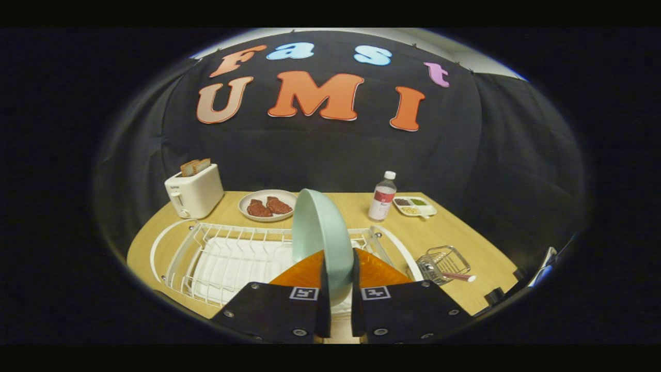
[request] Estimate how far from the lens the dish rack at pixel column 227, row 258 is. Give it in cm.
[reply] Roughly 29.8 centimeters.
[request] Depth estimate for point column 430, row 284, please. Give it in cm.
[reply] Roughly 6.6 centimeters.
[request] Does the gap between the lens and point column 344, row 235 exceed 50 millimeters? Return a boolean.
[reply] True
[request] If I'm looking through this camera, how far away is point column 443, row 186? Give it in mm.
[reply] Roughly 800 millimeters.
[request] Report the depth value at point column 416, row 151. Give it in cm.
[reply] Roughly 68.8 centimeters.
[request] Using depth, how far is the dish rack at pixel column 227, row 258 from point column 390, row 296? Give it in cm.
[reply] Roughly 37.4 centimeters.
